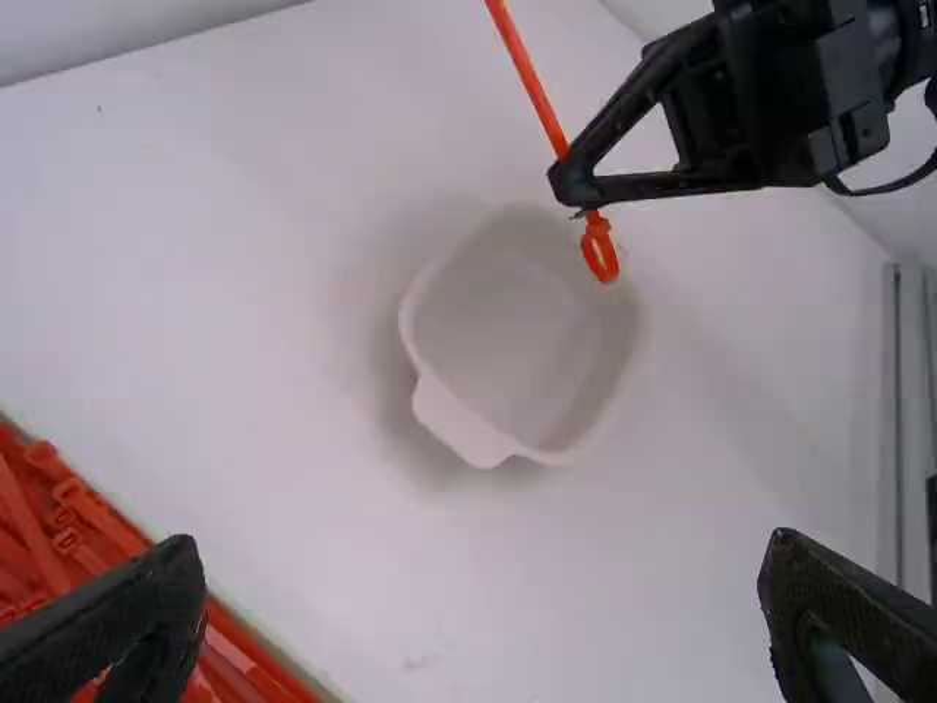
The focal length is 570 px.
- Which way is the bowl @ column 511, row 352 from the gripper, left or right?
- right
- What is the forward (approach-axis) distance from the jaw tips to the bowl? No need to be exact.
- 28 centimeters
